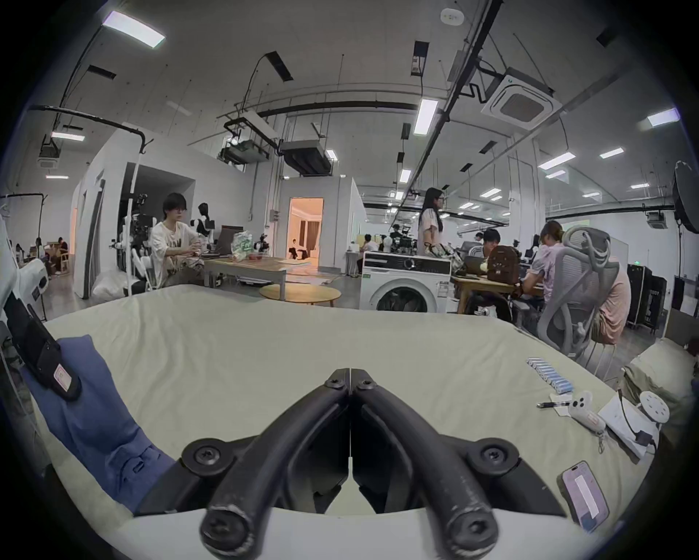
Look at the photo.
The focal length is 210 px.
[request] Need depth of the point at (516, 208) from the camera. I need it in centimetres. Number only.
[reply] 470
